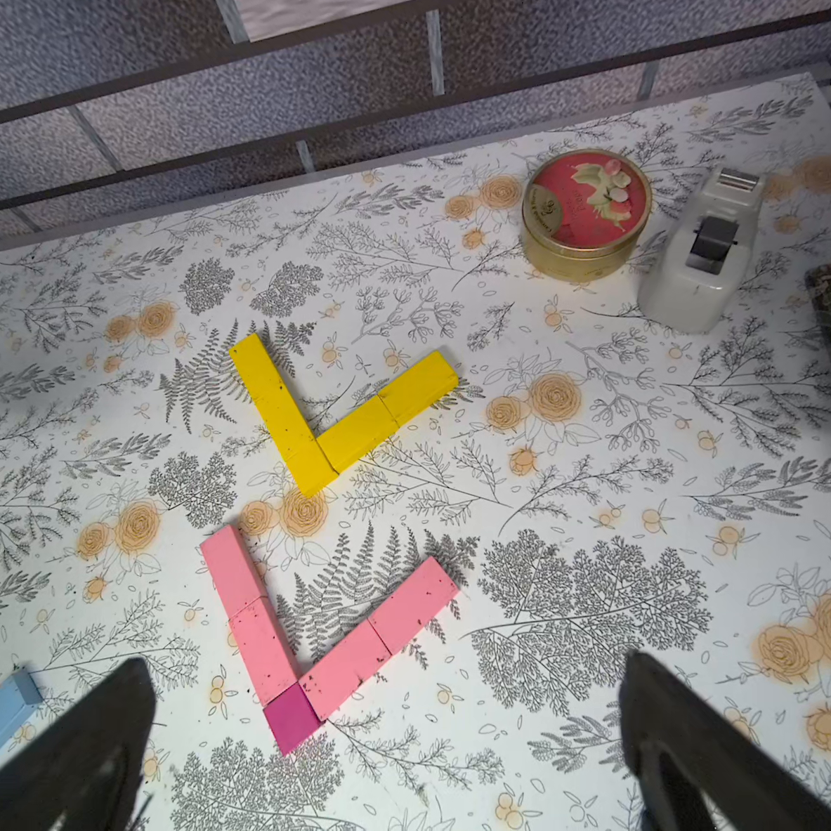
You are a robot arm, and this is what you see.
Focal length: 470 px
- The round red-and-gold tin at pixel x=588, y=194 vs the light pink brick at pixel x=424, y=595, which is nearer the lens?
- the light pink brick
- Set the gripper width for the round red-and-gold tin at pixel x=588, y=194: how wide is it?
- 9.6 centimeters
